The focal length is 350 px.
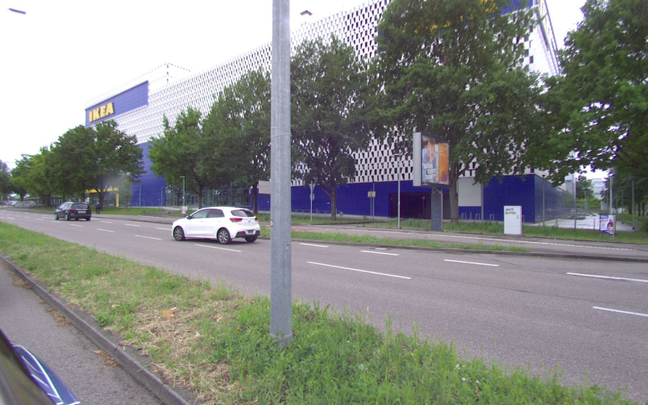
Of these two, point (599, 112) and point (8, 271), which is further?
point (599, 112)

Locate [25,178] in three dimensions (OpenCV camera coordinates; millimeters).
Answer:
(-64930, -5014, 76060)

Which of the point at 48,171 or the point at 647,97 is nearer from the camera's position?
the point at 647,97

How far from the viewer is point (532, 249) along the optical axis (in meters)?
12.2

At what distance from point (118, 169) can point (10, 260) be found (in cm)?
5672

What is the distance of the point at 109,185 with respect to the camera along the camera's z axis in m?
56.6

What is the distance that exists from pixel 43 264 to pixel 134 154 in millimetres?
59701

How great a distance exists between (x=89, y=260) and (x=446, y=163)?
18.5 meters

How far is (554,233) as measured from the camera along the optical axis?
17.2 m

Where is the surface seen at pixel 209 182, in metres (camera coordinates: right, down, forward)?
(-14.90, -2.55, 45.55)

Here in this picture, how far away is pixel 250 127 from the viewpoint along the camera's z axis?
117 feet

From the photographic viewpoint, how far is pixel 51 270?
6646 mm

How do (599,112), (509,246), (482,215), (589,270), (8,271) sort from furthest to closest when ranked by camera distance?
(482,215)
(599,112)
(509,246)
(589,270)
(8,271)

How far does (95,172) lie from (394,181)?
58375mm

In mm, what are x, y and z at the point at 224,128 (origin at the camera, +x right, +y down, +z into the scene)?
(-10658, -7687, 37305)

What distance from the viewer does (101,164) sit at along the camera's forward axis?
2321 inches

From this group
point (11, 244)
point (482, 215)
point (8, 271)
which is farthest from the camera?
point (482, 215)

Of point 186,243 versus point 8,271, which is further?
point 186,243

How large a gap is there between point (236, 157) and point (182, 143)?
23.3ft

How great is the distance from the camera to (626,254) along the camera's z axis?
11.8 m

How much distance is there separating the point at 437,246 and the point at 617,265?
203 inches

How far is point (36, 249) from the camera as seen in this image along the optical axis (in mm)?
9793

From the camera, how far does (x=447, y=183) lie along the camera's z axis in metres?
21.2
